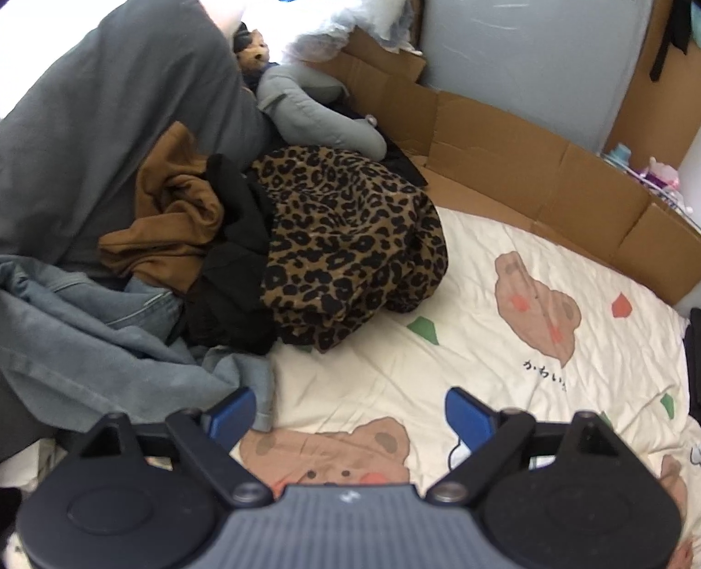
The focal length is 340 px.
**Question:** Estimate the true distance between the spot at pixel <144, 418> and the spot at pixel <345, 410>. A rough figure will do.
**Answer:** roughly 24 centimeters

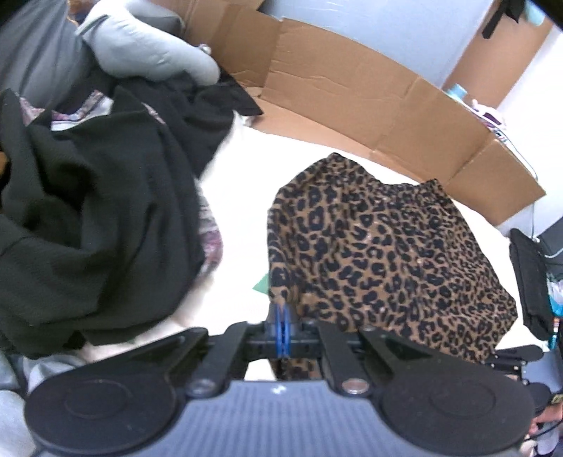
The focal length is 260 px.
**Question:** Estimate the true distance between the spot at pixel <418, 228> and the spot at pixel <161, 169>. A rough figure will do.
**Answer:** roughly 39 centimeters

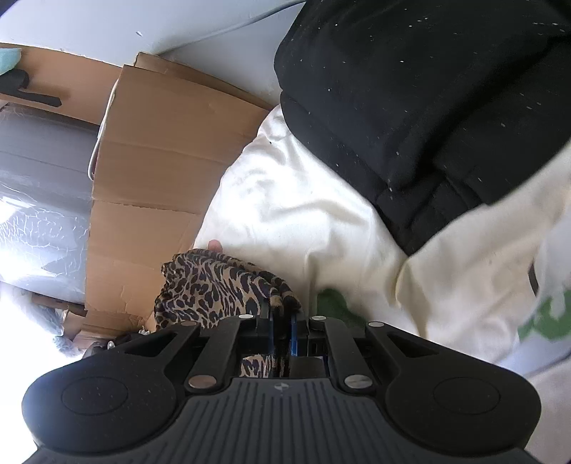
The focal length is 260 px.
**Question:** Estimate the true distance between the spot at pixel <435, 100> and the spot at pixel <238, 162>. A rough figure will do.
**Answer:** roughly 26 centimeters

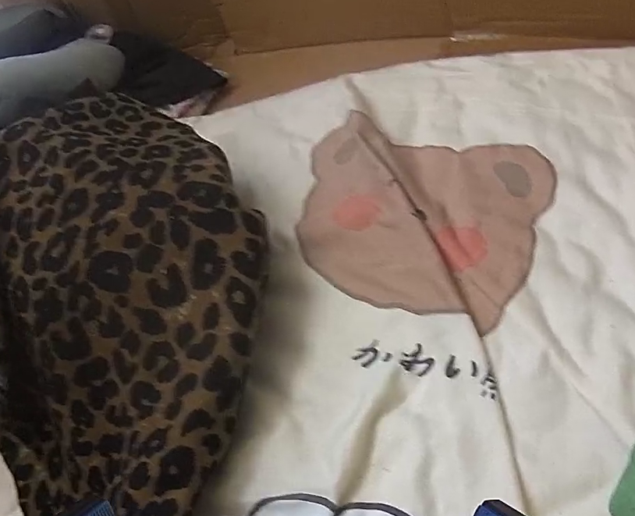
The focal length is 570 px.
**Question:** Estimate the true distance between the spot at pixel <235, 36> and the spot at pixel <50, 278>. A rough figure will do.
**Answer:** roughly 47 centimeters

